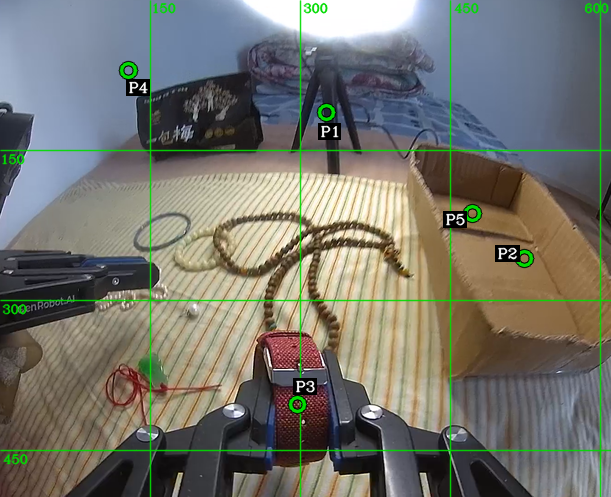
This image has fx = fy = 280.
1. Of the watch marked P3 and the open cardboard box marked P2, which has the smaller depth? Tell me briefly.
the watch
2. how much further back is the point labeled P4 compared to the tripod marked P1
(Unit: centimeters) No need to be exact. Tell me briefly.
About 17cm.
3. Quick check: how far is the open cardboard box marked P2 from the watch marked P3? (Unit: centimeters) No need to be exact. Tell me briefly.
Estimated: 29cm.
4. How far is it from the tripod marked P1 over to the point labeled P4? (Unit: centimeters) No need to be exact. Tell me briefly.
Somewhere around 60cm.
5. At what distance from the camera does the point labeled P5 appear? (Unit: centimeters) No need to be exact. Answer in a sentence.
That's 29cm.
